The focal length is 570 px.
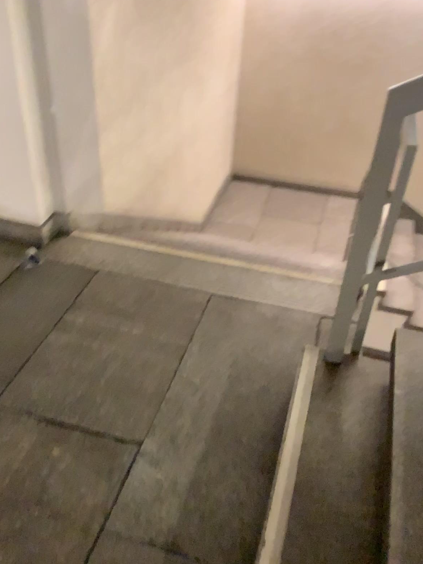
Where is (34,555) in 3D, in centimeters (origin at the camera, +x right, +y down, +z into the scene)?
(-49, 76, 156)

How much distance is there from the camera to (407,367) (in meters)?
1.74

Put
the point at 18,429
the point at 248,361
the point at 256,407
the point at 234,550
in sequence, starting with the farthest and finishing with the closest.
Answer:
the point at 248,361
the point at 256,407
the point at 18,429
the point at 234,550

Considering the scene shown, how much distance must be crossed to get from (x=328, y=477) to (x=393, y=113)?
3.47 feet

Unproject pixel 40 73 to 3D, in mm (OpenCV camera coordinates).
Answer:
(-762, -930, 2515)

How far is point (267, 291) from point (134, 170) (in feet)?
6.19

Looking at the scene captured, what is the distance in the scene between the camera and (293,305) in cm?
250

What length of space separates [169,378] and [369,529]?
0.90 meters

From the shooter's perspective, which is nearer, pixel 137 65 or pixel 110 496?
pixel 110 496

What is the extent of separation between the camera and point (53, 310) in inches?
95.4

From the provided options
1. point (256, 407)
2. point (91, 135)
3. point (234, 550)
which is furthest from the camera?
point (91, 135)

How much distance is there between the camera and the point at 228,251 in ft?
9.59

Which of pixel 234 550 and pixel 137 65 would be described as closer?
pixel 234 550

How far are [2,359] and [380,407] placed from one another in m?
1.39

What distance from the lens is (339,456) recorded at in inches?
66.4

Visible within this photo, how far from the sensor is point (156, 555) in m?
1.57

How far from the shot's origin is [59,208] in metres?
2.92

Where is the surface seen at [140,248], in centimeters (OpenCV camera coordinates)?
(-36, -17, 282)

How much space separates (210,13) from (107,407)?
13.1 ft

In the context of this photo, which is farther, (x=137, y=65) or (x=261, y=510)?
(x=137, y=65)

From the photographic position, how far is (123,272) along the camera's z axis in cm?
267

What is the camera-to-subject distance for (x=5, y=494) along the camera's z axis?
1.71m

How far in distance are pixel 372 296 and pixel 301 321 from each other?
22.2 inches
